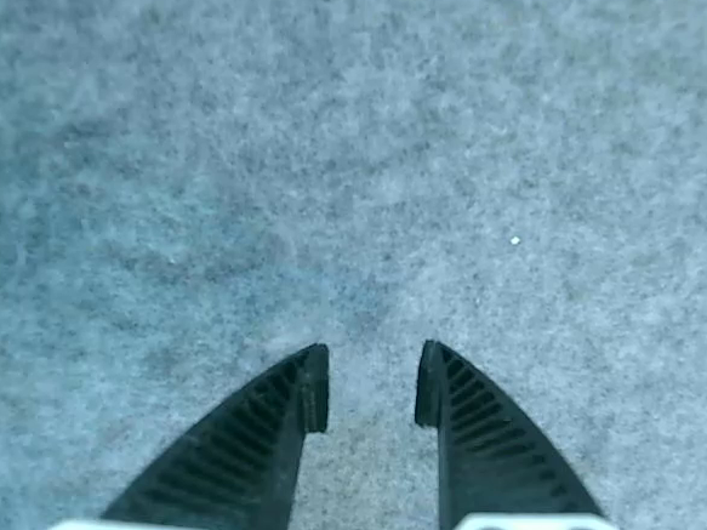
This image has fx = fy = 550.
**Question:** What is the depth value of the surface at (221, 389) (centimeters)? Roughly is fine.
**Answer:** 14 cm.

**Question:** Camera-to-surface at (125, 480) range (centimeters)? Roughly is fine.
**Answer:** 14 cm.

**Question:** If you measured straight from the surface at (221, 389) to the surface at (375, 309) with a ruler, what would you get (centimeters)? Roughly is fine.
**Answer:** 4 cm.

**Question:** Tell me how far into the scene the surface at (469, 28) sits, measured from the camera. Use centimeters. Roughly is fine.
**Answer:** 12 cm.

